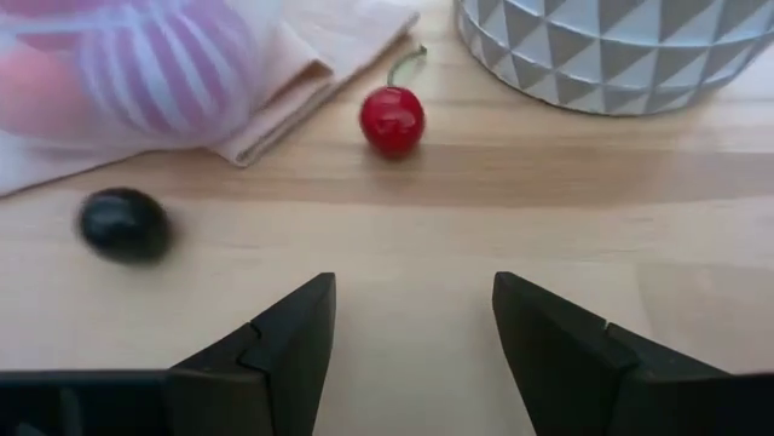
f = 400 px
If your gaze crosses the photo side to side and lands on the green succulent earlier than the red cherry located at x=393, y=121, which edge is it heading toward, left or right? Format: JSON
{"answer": "left"}

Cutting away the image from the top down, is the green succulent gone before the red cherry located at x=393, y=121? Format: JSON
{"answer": "yes"}

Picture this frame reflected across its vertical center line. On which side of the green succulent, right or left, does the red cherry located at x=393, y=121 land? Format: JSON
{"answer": "right"}

